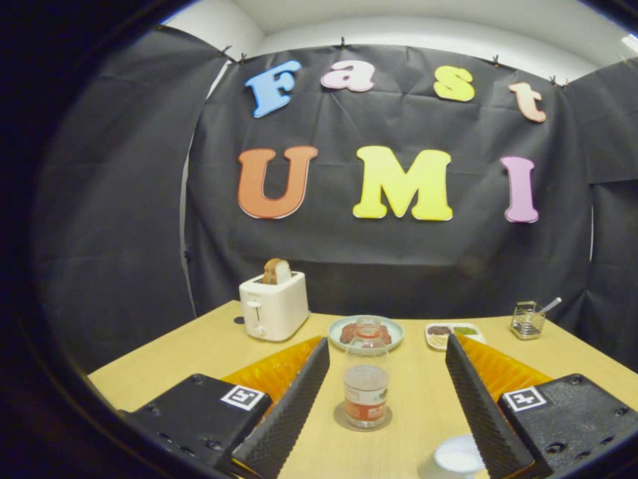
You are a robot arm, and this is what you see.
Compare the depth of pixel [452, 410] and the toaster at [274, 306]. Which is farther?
toaster at [274, 306]

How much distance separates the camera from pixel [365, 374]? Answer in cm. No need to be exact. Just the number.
24

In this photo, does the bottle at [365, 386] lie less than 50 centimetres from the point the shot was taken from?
Yes.

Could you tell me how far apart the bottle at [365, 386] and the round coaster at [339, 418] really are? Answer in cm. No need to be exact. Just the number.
13

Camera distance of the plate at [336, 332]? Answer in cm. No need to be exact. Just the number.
60

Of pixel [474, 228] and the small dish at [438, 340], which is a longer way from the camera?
pixel [474, 228]

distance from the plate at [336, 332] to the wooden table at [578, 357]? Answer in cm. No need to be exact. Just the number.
66

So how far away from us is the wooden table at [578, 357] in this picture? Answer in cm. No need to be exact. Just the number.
25

